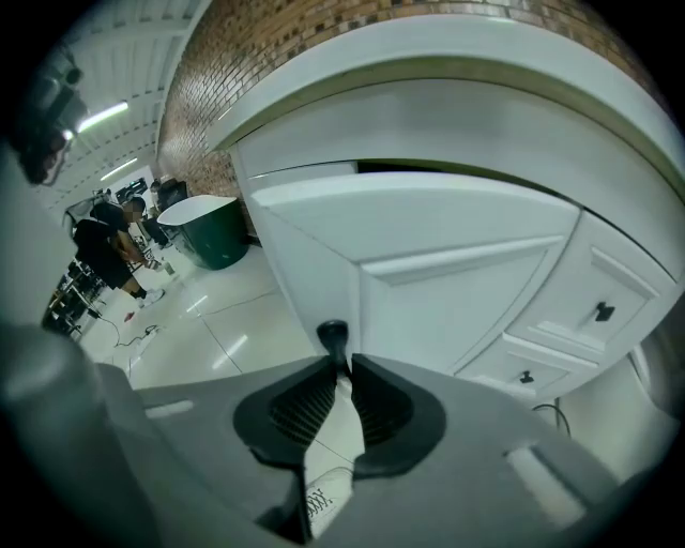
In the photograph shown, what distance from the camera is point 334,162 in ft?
0.690

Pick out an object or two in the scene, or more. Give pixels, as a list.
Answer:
- door panel [450,279]
- black door handle [333,338]

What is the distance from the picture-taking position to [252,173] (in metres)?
0.311

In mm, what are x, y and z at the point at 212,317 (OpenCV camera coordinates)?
(-855, 283, 867)

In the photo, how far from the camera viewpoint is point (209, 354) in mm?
675

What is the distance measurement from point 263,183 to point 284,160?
9.5cm

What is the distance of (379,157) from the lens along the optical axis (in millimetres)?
175

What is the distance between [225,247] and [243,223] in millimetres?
283

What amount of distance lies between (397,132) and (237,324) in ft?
3.520

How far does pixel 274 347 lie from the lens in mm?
727

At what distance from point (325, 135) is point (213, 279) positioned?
4.857 ft

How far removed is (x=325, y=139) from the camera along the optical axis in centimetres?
19.1

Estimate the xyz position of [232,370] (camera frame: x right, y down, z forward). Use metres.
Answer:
(-0.537, 0.471, 0.625)

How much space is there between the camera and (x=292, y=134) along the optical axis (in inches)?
8.09

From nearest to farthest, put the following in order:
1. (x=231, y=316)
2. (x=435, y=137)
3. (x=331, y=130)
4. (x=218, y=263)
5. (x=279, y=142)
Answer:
1. (x=435, y=137)
2. (x=331, y=130)
3. (x=279, y=142)
4. (x=231, y=316)
5. (x=218, y=263)

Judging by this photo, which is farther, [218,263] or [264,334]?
[218,263]

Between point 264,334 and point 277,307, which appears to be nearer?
point 264,334

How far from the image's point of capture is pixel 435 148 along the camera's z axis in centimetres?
13.4
